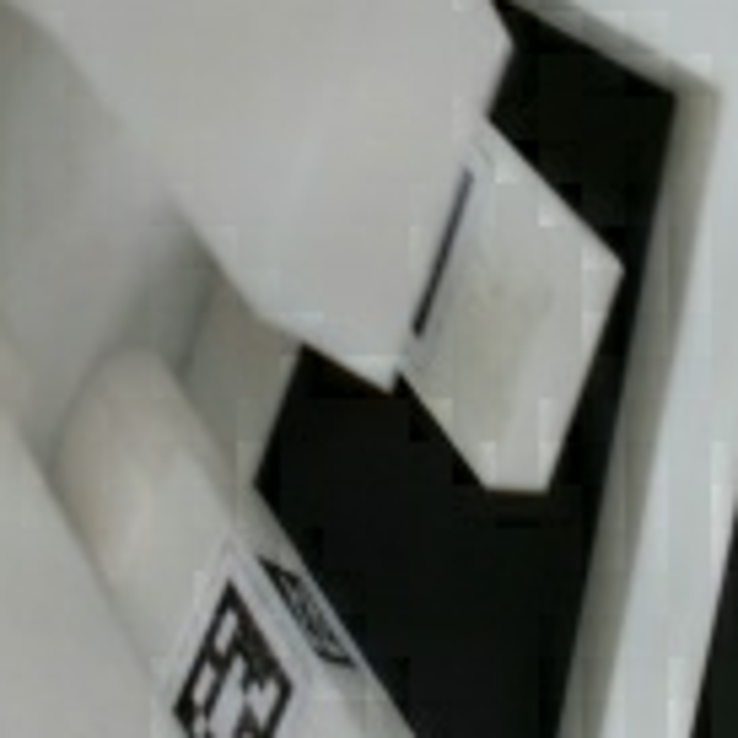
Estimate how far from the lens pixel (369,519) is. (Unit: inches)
8.9

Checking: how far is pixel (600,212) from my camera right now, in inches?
8.4

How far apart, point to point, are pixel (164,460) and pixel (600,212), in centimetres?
11.2

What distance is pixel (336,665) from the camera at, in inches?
6.8

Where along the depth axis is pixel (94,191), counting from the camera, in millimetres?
173

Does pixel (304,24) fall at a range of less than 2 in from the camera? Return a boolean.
false

